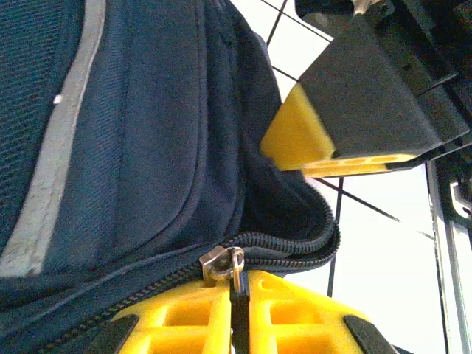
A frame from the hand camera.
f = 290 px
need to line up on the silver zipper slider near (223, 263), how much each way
left by 0.4 cm; up by 1.5 cm
